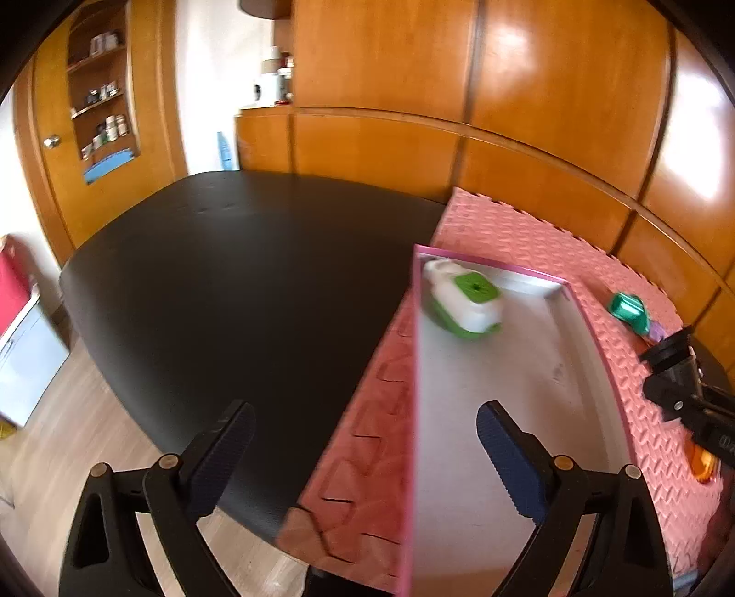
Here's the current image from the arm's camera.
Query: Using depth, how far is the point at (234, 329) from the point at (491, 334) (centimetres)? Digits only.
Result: 23.9
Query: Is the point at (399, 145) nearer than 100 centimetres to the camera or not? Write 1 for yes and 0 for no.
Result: 1
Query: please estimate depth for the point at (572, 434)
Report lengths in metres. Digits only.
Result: 0.171
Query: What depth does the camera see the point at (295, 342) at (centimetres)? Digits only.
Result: 24.1
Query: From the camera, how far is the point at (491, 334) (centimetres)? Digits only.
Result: 23.5
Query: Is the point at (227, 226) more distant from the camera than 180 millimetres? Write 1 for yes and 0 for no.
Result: 1
